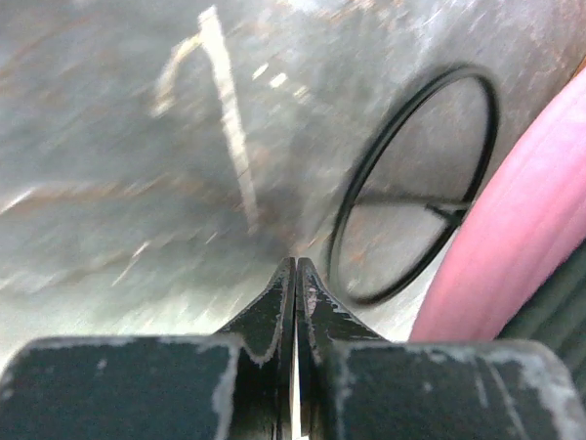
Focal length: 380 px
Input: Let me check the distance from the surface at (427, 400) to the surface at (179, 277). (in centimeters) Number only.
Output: 9.7
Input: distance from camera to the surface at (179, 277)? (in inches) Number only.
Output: 4.6
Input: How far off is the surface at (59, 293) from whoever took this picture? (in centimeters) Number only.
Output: 9.3
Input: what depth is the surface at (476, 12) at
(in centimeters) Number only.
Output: 14.8
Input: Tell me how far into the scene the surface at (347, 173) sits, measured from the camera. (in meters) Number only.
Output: 0.146
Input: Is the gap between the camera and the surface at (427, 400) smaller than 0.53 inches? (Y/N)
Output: N
